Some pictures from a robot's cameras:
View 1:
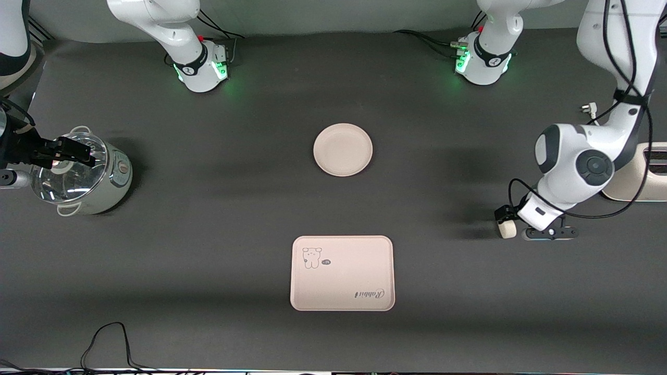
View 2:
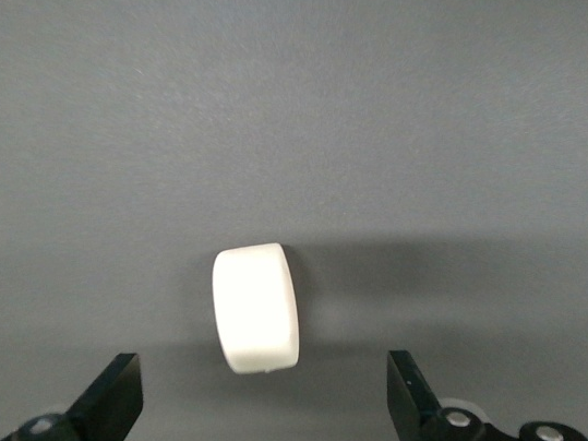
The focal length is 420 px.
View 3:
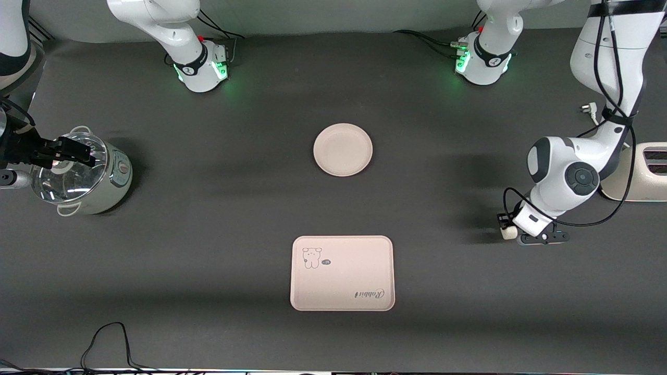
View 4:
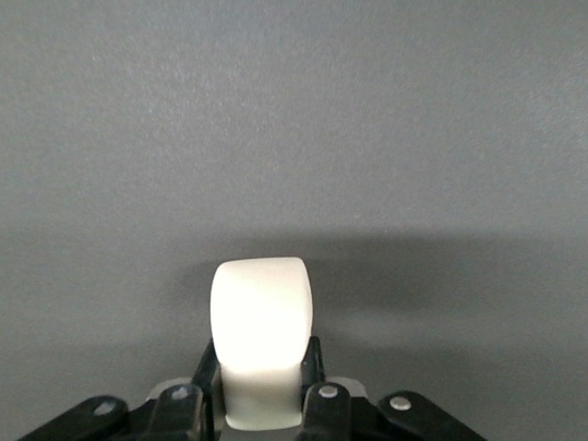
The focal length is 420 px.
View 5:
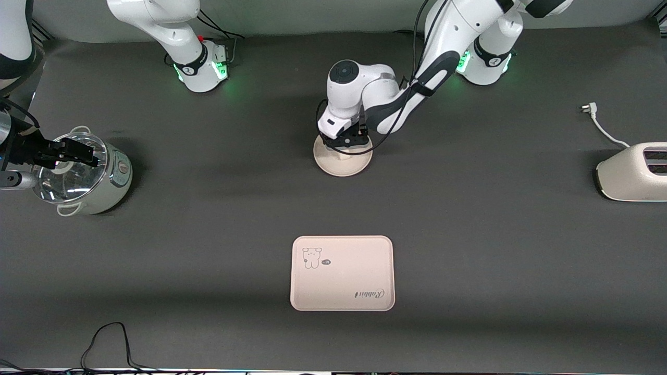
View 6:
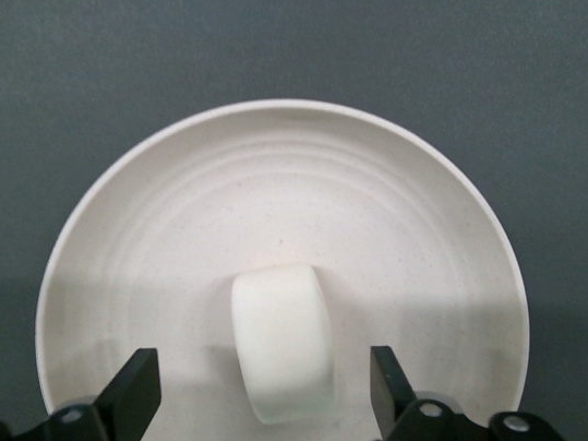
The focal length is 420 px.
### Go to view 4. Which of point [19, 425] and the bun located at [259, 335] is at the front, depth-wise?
The bun located at [259, 335].

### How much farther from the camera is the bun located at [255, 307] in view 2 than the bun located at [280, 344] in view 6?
2.7 cm.

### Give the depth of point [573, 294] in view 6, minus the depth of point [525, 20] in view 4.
3.0 cm.

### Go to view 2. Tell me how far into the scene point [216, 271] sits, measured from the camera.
20.4 cm.

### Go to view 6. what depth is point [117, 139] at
18.9 cm.

